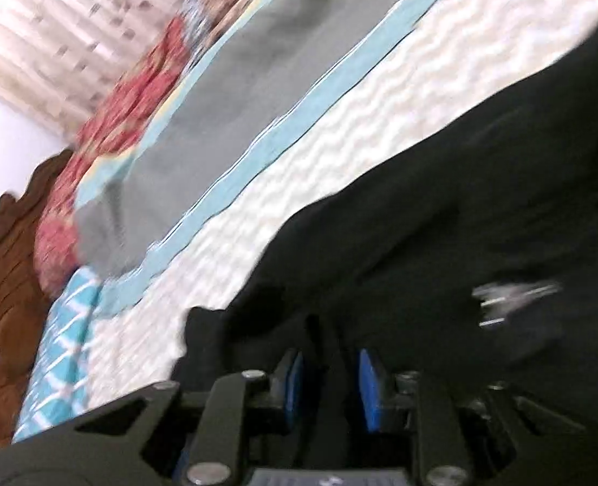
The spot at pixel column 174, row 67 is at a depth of 0.97 m.
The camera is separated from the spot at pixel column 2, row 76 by 1.22 m.
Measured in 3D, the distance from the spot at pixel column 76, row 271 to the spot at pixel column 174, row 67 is 0.58 m.
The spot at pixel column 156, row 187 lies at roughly 0.77 m from the camera.
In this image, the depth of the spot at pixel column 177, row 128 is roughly 0.74 m.
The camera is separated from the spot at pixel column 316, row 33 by 0.54 m.
